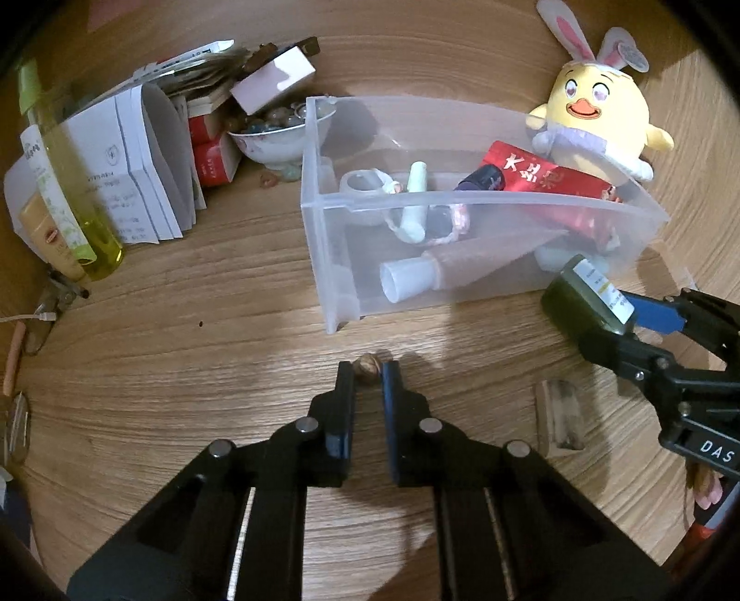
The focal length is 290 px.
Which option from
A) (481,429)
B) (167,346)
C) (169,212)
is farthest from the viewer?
(169,212)

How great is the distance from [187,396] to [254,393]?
0.040 metres

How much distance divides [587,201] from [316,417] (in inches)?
5.90

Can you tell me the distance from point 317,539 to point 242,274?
0.155m

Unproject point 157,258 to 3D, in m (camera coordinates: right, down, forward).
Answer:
(-0.172, -0.033, 0.181)

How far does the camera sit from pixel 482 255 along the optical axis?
0.124 meters

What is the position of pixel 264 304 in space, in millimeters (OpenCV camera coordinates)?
(-60, 3, 156)

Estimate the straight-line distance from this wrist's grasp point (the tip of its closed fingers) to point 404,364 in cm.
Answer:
1.8

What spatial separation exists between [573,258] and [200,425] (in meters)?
0.216

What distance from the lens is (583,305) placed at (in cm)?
11.6

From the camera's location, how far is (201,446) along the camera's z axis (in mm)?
105

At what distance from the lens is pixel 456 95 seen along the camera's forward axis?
282mm

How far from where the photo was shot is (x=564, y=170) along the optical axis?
0.590 ft

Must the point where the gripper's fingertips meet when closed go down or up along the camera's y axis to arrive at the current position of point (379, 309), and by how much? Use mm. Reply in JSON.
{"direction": "up", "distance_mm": 29}

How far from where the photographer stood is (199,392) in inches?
4.78

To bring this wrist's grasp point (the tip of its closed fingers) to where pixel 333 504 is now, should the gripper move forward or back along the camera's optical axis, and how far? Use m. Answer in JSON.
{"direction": "back", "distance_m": 0.036}

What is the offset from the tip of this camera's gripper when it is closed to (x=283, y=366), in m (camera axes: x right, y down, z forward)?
(-0.042, -0.001, 0.003)

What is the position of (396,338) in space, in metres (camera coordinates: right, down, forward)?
(0.014, 0.020, 0.144)

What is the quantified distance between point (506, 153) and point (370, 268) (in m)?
0.200

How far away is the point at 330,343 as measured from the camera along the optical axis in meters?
0.142

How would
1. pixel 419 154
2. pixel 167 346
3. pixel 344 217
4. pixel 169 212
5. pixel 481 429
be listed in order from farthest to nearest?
pixel 419 154, pixel 169 212, pixel 167 346, pixel 481 429, pixel 344 217

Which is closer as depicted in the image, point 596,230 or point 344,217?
point 344,217

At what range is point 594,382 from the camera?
12.3 centimetres

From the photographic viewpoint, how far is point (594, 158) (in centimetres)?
21.3

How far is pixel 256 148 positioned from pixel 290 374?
0.197 meters

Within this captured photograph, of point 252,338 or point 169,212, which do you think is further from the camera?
point 169,212
